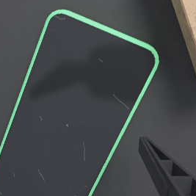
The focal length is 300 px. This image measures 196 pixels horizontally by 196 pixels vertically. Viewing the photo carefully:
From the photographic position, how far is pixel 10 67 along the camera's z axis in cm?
19.1

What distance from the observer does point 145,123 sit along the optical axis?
7.61 inches

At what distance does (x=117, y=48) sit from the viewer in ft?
0.566

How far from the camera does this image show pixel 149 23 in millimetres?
175

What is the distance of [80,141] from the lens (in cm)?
19.3
